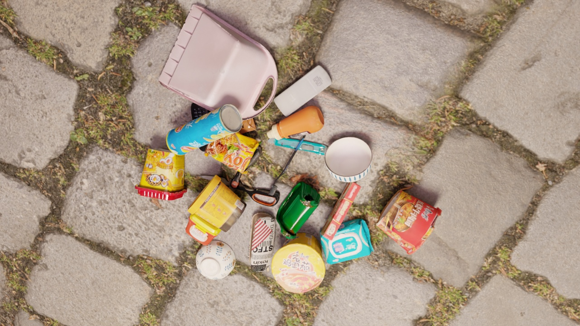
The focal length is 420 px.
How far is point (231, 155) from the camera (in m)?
1.045
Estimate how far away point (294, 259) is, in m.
1.048
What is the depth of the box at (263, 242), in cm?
114.7
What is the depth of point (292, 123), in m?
1.014
